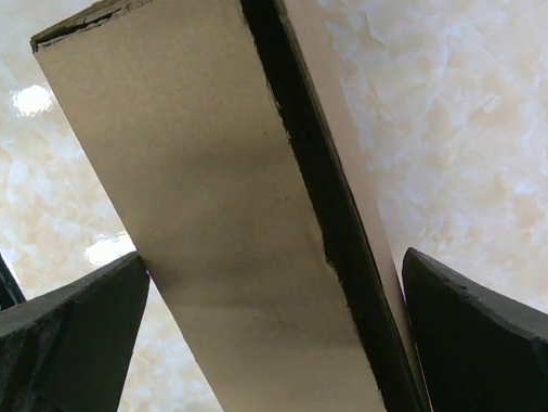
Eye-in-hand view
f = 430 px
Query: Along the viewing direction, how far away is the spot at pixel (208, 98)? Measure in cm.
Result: Roughly 11.4 cm from the viewpoint.
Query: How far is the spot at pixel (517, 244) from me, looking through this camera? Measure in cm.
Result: Close to 35.4 cm.
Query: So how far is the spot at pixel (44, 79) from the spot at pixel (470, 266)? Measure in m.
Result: It's about 0.357 m.
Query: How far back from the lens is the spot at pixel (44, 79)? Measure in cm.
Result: Maybe 28.6 cm.
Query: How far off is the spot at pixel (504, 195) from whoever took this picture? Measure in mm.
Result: Estimated at 338 mm.
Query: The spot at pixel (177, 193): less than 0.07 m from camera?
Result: no
